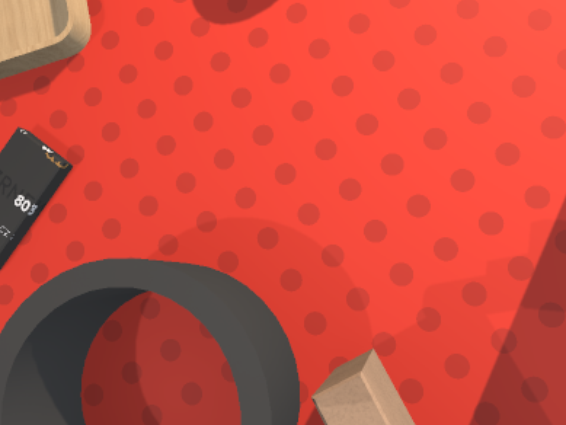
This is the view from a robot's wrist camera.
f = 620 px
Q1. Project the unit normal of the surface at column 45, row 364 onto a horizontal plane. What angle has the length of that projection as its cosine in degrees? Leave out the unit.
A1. 0

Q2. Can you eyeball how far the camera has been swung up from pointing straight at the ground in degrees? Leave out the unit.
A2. 13

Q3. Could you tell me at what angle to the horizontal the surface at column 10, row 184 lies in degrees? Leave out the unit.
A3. 0

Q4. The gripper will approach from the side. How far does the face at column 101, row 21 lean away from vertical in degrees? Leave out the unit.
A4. 90

